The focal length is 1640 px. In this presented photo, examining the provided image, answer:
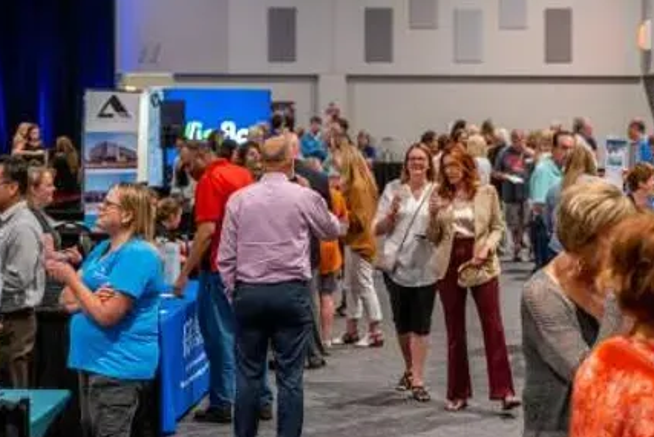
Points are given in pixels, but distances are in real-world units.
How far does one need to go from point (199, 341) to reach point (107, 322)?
136 inches

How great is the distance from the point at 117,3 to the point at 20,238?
19.1m

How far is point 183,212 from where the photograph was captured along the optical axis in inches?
464

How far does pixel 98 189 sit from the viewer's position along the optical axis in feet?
37.3

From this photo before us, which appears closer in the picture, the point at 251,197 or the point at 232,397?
the point at 251,197

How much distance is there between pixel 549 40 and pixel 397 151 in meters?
2.95

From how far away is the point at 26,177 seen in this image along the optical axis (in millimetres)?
7383

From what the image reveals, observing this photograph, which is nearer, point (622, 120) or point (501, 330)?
point (501, 330)

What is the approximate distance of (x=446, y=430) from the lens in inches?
339

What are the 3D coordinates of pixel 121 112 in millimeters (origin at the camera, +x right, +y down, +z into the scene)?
(-1427, -735, 11476)

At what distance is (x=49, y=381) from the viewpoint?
7973 mm

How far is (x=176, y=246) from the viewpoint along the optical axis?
9.25m

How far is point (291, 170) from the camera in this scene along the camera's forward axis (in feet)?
24.9

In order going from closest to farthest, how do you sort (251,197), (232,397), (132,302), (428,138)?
(132,302) < (251,197) < (232,397) < (428,138)

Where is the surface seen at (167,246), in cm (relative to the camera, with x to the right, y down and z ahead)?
(-88, 15, 915)

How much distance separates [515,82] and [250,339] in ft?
62.7

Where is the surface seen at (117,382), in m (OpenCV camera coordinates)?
(-0.75, 0.58, 5.89)

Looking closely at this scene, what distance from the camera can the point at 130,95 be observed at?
11.6 m

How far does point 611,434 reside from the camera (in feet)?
8.83

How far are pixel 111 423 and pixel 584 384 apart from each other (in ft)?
11.0

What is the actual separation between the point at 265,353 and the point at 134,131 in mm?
4501

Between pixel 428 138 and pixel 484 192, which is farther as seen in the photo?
pixel 428 138

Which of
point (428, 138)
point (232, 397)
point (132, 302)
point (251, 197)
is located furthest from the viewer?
point (428, 138)
